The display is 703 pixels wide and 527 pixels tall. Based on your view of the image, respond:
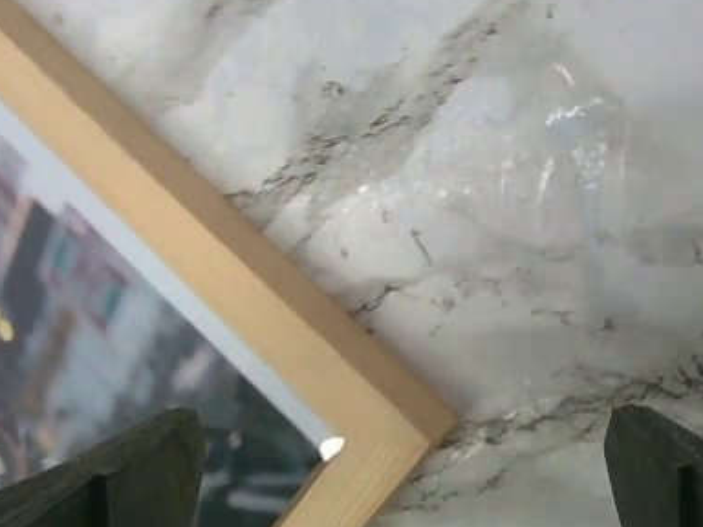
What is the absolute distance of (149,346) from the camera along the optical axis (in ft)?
0.830

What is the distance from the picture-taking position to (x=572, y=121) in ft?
0.587

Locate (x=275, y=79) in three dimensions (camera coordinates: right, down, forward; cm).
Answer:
(-2.2, -5.4, 22.4)

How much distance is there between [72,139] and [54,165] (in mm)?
24

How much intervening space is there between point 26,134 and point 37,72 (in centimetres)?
2.9

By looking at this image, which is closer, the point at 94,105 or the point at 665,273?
the point at 665,273

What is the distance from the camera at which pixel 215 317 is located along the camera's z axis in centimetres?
23.4

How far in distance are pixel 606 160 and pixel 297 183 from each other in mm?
93

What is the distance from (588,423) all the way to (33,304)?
0.682 ft

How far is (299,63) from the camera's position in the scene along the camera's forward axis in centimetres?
21.9

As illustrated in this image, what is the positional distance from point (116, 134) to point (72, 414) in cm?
11.0

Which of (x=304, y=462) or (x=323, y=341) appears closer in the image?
(x=323, y=341)

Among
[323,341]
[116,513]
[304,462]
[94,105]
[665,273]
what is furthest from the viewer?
[94,105]

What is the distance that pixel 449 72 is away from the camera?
19.5cm

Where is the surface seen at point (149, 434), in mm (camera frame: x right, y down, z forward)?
(-35, 30, 128)

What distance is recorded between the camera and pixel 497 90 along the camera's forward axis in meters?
0.188

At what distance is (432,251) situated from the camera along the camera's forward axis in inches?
8.04

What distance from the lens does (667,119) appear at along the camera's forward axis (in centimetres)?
16.7

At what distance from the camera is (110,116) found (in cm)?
24.6

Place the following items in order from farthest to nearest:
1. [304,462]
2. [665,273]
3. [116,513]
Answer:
[304,462]
[665,273]
[116,513]

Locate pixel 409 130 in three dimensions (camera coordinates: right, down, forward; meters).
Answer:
(0.016, -0.036, 0.203)

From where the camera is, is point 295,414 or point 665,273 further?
point 295,414

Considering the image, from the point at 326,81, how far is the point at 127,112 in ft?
0.251
